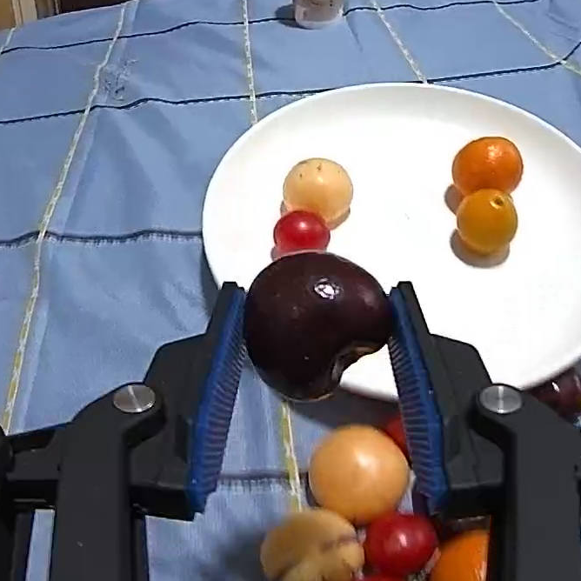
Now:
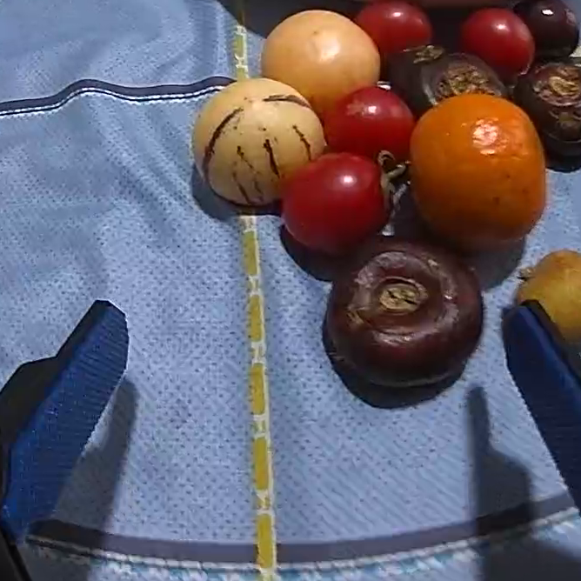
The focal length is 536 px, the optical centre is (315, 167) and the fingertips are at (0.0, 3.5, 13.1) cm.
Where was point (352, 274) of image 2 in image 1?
out of view
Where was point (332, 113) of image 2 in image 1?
[371, 535]
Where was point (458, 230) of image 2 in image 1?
out of view
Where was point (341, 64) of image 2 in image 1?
[377, 488]
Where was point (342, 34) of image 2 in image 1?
[378, 453]
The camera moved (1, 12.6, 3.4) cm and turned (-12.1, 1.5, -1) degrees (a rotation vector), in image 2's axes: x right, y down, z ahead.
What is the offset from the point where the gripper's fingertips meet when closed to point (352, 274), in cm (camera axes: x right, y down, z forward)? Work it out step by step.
Same point in image 1: out of view, so can't triangulate
Depth by eye ≈ 13.7 cm
Right of the camera = (x - centre x) · depth / focal length = (352 - 315) · 13.7 / 536 = 0.9 cm
Down from the camera = (y - centre y) · depth / focal length = (274 - 167) · 13.7 / 536 = 2.7 cm
From the fingertips = (right, down, depth) - fingertips = (0.9, 2.7, 13.7) - (0.0, 3.5, 13.1) = (0.9, -0.8, 0.6) cm
Is that point where the fingertips would close? maybe
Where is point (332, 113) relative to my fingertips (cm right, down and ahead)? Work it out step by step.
Same point in image 1: (371, 535)
Lens distortion: too large to triangulate
Depth by eye ≈ 16.8 cm
Right of the camera = (x - centre x) · depth / focal length = (332 - 315) · 16.8 / 536 = 0.5 cm
Down from the camera = (y - centre y) · depth / focal length = (113 - 167) · 16.8 / 536 = -1.7 cm
From the fingertips = (right, down, depth) - fingertips = (0.5, -1.7, 16.8) - (0.0, 3.5, 13.1) = (0.5, -5.2, 3.7) cm
Is that point where the fingertips would close? no
